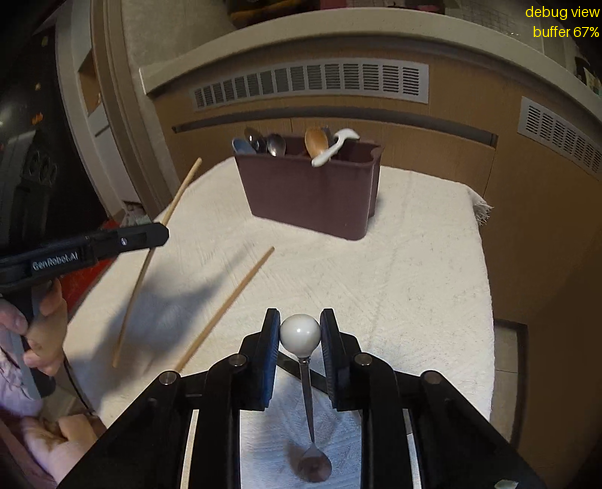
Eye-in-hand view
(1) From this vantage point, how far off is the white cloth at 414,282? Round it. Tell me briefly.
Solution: Maybe 0.23 m.
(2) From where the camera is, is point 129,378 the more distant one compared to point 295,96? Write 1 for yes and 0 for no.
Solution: 0
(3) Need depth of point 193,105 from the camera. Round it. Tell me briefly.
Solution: Approximately 0.51 m.
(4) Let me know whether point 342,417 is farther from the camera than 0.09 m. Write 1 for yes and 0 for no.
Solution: 1
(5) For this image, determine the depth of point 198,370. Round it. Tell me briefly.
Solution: 0.19 m or so.
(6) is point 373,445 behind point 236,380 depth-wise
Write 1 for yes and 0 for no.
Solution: 0
